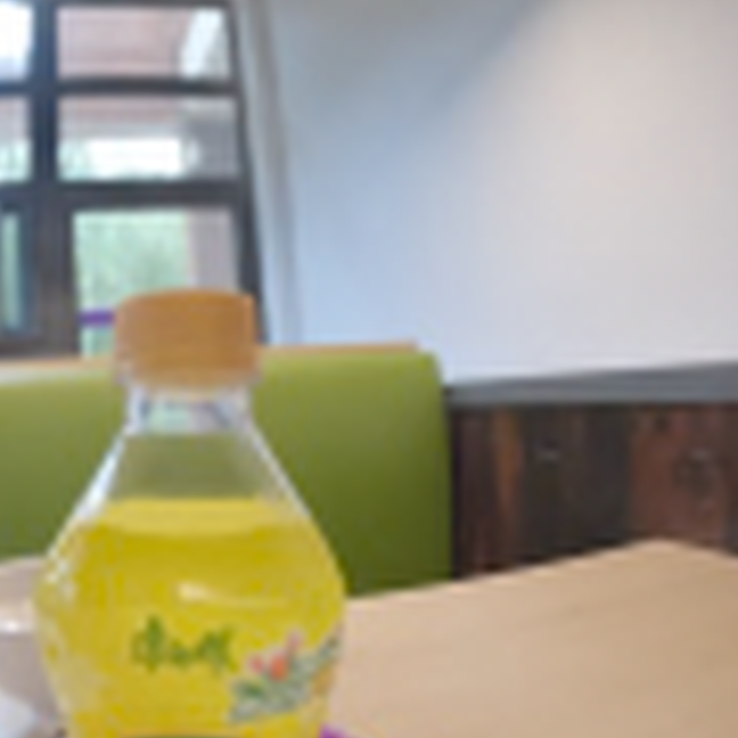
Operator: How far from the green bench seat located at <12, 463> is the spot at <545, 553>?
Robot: My estimate is 0.90 metres.
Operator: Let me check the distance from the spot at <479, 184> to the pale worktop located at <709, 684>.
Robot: Close to 1.48 metres.
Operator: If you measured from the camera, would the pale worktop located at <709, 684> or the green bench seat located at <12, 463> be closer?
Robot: The pale worktop, I think.
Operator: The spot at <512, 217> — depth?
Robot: Roughly 1.64 metres from the viewpoint.
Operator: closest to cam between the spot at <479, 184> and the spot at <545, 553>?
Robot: The spot at <545, 553> is nearer the lens.
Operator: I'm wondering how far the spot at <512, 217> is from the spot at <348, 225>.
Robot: 0.98 metres or so.
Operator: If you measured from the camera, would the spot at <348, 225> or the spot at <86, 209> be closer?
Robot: Should be the spot at <348, 225>.
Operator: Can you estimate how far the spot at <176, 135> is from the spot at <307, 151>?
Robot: Looks like 0.81 metres.
